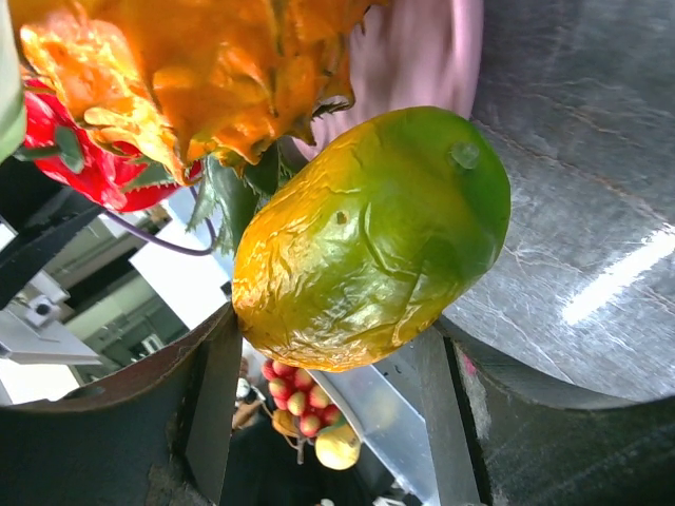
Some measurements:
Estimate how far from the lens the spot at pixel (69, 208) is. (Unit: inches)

approximately 10.3 inches

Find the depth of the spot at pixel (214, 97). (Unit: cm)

approximately 9.5 centimeters

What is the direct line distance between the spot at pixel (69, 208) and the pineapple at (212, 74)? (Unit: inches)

approximately 8.8 inches

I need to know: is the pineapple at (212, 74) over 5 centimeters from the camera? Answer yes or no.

yes

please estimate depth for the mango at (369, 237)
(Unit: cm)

approximately 9.0 centimeters

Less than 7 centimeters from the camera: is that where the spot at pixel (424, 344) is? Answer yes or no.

no

